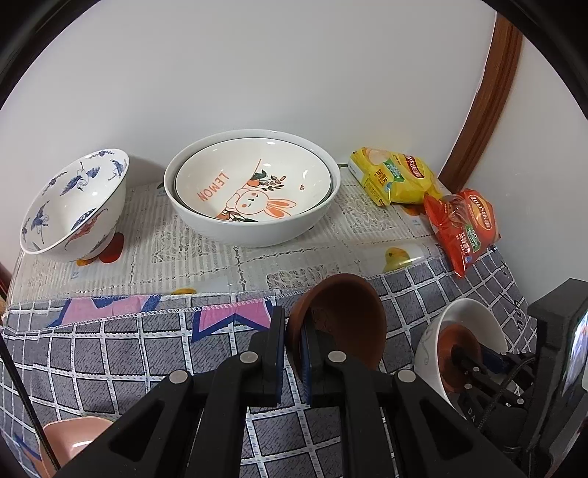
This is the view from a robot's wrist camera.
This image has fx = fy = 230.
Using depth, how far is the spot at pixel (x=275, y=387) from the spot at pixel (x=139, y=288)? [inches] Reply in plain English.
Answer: A string stretched from the spot at pixel (x=275, y=387) to the spot at pixel (x=139, y=288) would measure 7.9 in.
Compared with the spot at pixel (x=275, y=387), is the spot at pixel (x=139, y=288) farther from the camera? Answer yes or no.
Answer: Yes.
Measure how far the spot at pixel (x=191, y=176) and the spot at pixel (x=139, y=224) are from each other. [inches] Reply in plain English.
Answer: distance from the spot at pixel (x=191, y=176) to the spot at pixel (x=139, y=224) is roughly 3.8 in
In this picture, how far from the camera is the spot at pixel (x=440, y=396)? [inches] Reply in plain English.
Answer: By my estimate, the spot at pixel (x=440, y=396) is 2.0 in from the camera.
